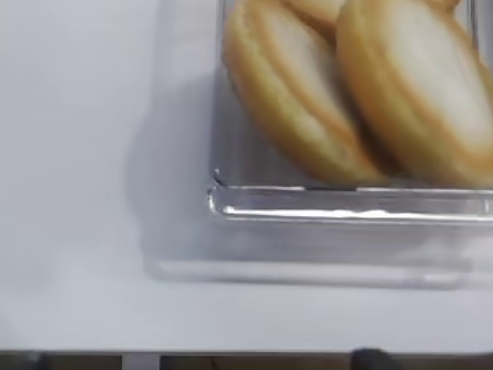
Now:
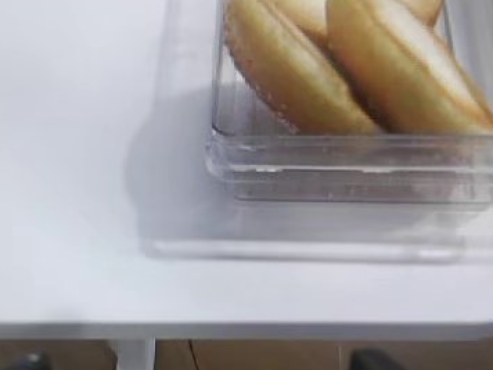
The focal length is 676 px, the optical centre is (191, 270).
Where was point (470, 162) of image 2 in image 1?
[477, 210]
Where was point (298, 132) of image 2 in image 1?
[301, 178]
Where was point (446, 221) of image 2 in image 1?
[453, 240]
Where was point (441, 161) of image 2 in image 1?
[449, 211]
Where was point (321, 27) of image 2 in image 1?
[333, 11]
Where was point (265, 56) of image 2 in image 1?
[266, 113]
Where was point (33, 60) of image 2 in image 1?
[23, 42]
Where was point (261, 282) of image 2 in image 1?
[265, 308]
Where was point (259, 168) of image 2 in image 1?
[262, 215]
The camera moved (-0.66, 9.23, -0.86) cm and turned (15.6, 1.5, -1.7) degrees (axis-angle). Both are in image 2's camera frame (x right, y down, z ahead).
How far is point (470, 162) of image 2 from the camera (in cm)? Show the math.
Match in image 1: (477, 210)
Lens distortion: small
With the camera's turn undone = (477, 210) rotated by (-15.6, -1.5, 1.7) degrees = (459, 404)
Parallax in y = 404 - 162 = 242 px
Pixels from centre = 404 - 270 = 134 px
Depth = (focal length × move down - pixels from centre × move ahead) / parallax = (676 × 9.23 - 134 × (-0.86)) / 242 = (6239.48 - (-115.24)) / 242 = 6354.72 / 242 = 26.3 cm
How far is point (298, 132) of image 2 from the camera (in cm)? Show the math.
Match in image 1: (301, 178)
Lens distortion: small
With the camera's turn undone = (301, 178) rotated by (-15.6, -1.5, 1.7) degrees = (283, 366)
Parallax in y = 366 - 132 = 234 px
Pixels from centre = 366 - 270 = 96 px
Depth = (focal length × move down - pixels from centre × move ahead) / parallax = (676 × 9.23 - 96 × (-0.86)) / 234 = (6239.48 - (-82.56)) / 234 = 6322.04 / 234 = 27.0 cm
